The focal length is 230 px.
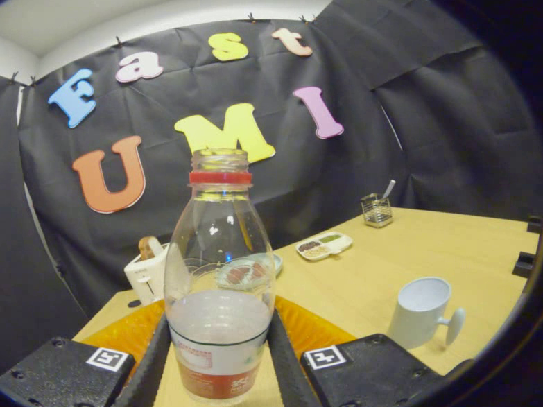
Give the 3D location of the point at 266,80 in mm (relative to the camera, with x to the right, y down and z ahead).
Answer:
(13, -640, 902)

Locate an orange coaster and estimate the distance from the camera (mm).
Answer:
[315,330], 98 mm

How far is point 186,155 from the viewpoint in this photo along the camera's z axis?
0.791m

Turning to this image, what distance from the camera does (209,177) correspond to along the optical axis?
96mm

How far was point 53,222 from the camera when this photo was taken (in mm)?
597

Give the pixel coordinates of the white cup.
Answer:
(419,311)

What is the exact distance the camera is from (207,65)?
83.1 centimetres

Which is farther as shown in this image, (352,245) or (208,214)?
(352,245)

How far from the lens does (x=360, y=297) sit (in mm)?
372

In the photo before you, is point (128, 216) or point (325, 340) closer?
point (325, 340)

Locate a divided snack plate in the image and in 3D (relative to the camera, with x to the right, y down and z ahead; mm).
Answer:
[321,245], at (154, 140, 664)

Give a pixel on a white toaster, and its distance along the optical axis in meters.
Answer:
(148, 274), 0.467 meters

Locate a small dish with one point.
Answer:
(277, 263)

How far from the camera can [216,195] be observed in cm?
10.0

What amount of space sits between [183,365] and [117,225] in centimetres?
80.4

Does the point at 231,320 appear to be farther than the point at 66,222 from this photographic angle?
No

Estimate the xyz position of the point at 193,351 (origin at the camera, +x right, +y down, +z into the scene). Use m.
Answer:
(-0.034, 0.088, 0.088)

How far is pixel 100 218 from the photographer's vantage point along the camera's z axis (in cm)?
68.6

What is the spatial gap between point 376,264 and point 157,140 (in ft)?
2.824

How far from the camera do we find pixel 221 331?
0.089 meters

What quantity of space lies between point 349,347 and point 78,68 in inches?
56.12

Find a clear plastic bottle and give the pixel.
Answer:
(219, 278)

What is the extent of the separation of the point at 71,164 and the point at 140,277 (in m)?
0.665
